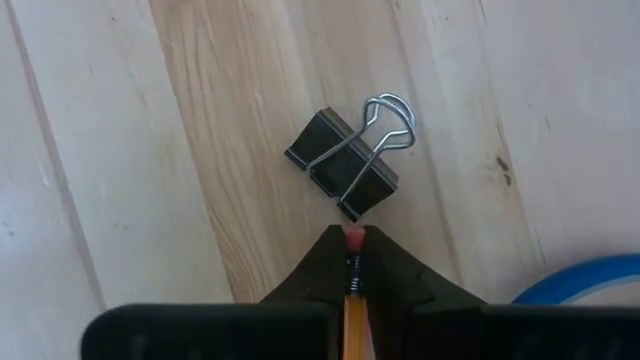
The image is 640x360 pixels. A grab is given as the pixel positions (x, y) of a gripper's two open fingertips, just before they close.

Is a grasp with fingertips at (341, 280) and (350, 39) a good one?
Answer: No

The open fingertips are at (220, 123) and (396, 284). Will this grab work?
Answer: No

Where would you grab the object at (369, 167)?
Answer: [[251, 84], [436, 237]]

